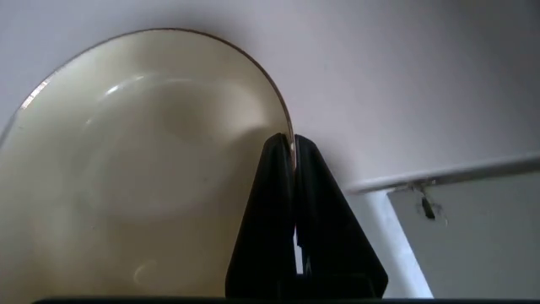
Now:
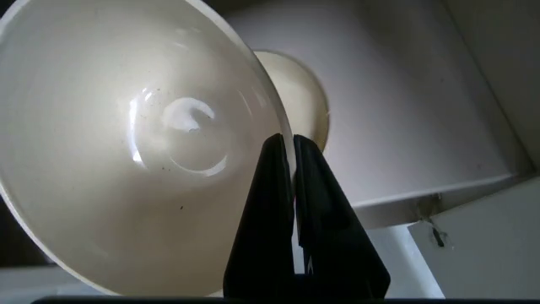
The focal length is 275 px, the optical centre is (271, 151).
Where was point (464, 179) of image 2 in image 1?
[514, 147]
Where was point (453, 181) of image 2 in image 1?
[498, 150]
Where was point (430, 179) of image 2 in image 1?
[464, 146]
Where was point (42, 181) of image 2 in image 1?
out of view
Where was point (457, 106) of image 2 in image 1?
[507, 38]
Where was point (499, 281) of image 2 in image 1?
[514, 269]
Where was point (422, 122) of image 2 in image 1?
[454, 60]
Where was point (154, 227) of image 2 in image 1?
out of view
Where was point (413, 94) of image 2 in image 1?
[443, 18]
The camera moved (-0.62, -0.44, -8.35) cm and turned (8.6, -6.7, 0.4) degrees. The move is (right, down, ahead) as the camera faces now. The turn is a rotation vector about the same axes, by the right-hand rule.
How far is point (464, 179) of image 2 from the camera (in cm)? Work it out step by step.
Same point in image 1: (514, 147)
Lens distortion: small
With the camera's turn undone = (514, 147) rotated by (-8.6, 6.7, -0.4) degrees = (581, 189)
Shift in x = 581 - 464 = 117 px
Pixels from centre = 581 - 271 = 310 px
Depth = (focal length * move right - pixels from centre * move ahead) / shift = (275 * (-0.62) - 310 * (-8.35)) / 117 = (-170.5 - (-2588.5)) / 117 = 2418 / 117 = 20.7 cm
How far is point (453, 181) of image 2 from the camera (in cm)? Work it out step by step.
Same point in image 1: (498, 150)
Lens distortion: small
With the camera's turn undone = (498, 150) rotated by (-8.6, 6.7, -0.4) degrees = (561, 192)
Shift in x = 561 - 453 = 108 px
Pixels from centre = 561 - 271 = 290 px
Depth = (focal length * move right - pixels from centre * move ahead) / shift = (275 * (-0.62) - 290 * (-8.35)) / 108 = (-170.5 - (-2421.5)) / 108 = 2251 / 108 = 20.8 cm
